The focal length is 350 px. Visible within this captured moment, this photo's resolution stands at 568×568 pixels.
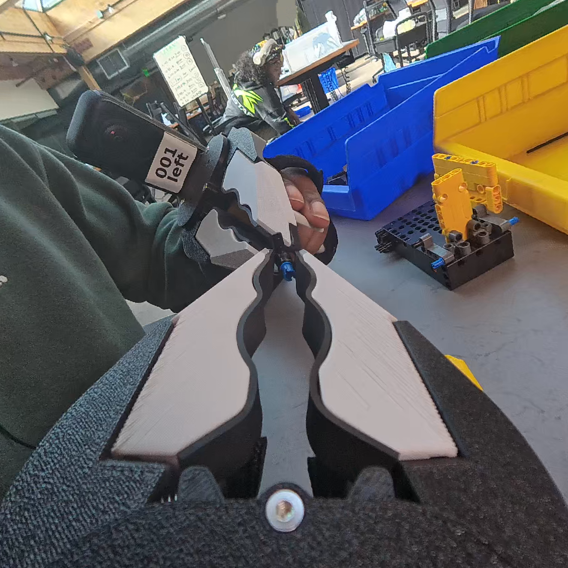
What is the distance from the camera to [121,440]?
0.07 metres

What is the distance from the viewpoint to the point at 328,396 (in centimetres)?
7.4

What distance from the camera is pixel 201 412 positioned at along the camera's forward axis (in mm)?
70

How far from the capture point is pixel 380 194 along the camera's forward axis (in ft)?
1.36

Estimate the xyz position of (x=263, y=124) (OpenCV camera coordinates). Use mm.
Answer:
(-148, -1219, 2638)

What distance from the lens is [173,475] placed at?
0.200 ft

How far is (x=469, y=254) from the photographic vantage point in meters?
0.26

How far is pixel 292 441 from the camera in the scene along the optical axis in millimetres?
228

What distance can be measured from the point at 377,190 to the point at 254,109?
2577 mm

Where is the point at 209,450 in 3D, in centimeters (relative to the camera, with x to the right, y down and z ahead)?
(-1.4, 3.1, 6.5)

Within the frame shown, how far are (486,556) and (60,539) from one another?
61 mm

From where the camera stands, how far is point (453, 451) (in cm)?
6.3

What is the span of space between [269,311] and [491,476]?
307mm

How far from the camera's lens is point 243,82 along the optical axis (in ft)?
8.81

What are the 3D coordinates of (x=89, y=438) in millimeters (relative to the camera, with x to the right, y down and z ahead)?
(-37, 29, 66)
